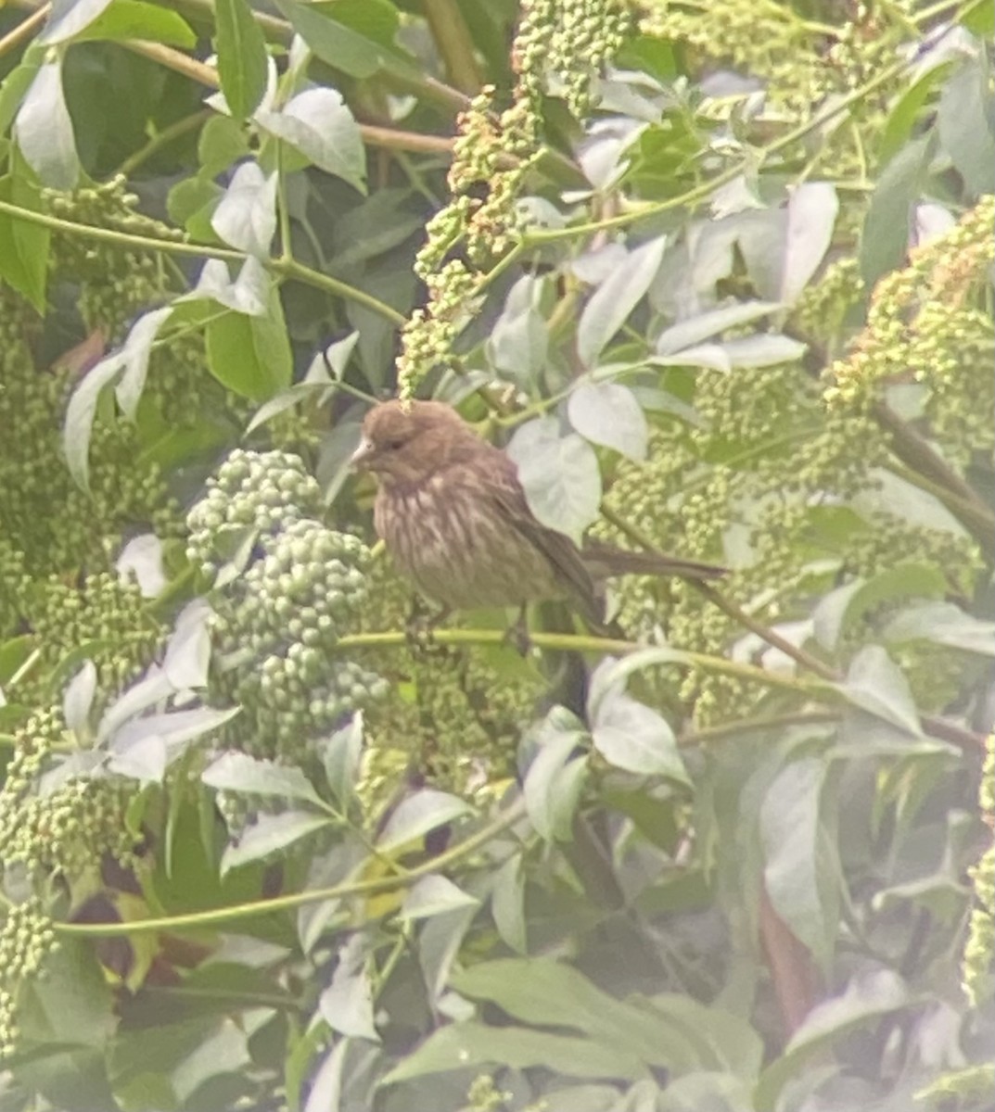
Tell me the distance from the camera to the vine stem at (x=304, y=897).
=> 92.9 centimeters
how far between the point at (x=890, y=323) and the vine stem at (x=304, y=897)
=> 28.9 centimeters
How far from the camera would you say the house finch at (x=478, y=518) is?
=> 88.6 centimeters
what depth is the green berry cluster at (x=279, y=604) at
=> 90.1 centimeters
In this picture, how far from the camera is the point at (x=744, y=524)?
=> 87.1 centimeters
